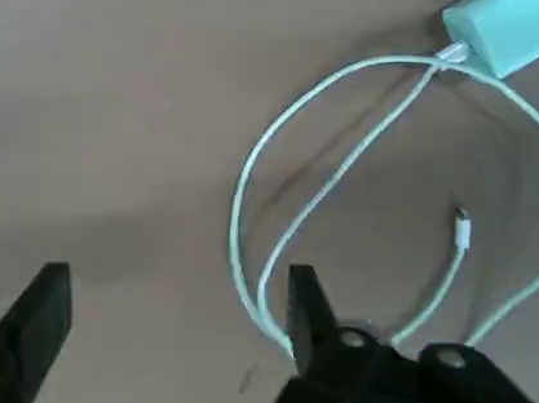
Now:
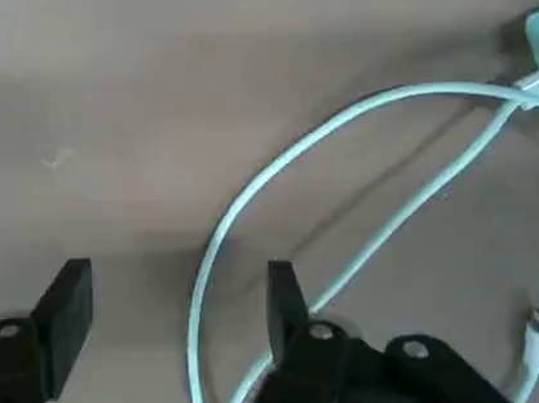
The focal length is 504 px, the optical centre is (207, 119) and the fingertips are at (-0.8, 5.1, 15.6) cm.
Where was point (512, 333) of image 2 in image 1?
[448, 223]
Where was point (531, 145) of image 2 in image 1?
[451, 94]
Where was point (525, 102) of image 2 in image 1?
[441, 66]
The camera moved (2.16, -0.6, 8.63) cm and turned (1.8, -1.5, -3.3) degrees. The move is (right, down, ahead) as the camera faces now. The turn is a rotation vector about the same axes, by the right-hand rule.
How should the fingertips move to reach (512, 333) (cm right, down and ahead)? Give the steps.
Match in image 1: (448, 223)
Lens distortion: small
With the camera's turn undone = (448, 223) rotated by (-1.8, 1.5, 3.3) degrees = (459, 255)
Parallax in y = 255 - 333 = -78 px
Pixels from centre = 255 - 119 = 136 px
Depth = (focal length * move down - pixels from centre * move ahead) / parallax = (504 * (-0.6) - 136 * 8.63) / (-78) = (-302.4 - 1173.68) / (-78) = -1476.08 / (-78) = 18.9 cm
Right of the camera ≈ 11.6 cm
Down from the camera ≈ 8.1 cm
From the fingertips = (right, down, depth) - fingertips = (11.6, 8.1, 18.9) - (-0.8, 5.1, 15.6) = (12.4, 3.0, 3.3) cm
Between the fingers? no
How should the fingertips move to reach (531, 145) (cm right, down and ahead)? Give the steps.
Match in image 1: (451, 94)
Lens distortion: small
With the camera's turn undone = (451, 94) rotated by (-1.8, 1.5, 3.3) degrees = (468, 124)
Parallax in x = 468 - 531 = -63 px
Pixels from centre = 468 - 207 = 261 px
Depth = (focal length * move right - pixels from centre * move ahead) / parallax = (504 * 2.16 - 261 * 8.63) / (-63) = (1088.64 - 2252.43) / (-63) = -1163.79 / (-63) = 18.5 cm
Right of the camera ≈ 12.1 cm
Down from the camera ≈ 1.0 cm
From the fingertips = (right, down, depth) - fingertips = (12.1, 1.0, 18.5) - (-0.8, 5.1, 15.6) = (12.9, -4.1, 2.9) cm
Between the fingers? no
